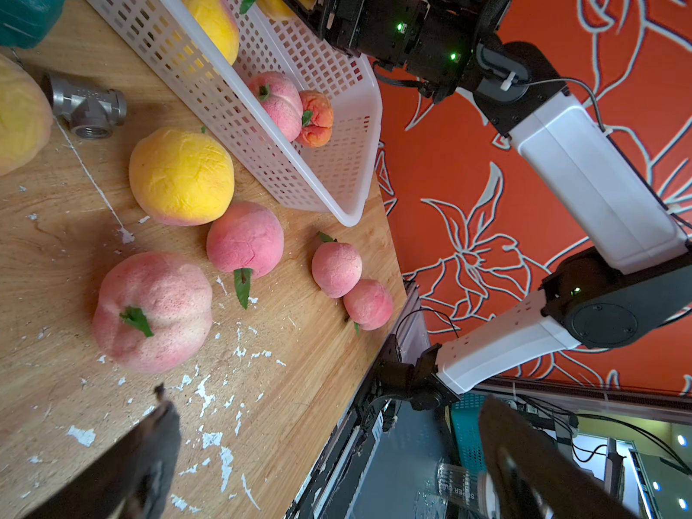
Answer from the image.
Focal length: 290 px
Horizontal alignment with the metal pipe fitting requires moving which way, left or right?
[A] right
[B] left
[B] left
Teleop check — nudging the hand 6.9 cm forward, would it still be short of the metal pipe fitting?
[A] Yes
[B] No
[A] Yes
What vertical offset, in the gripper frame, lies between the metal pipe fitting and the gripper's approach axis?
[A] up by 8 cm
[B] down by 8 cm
[A] up by 8 cm
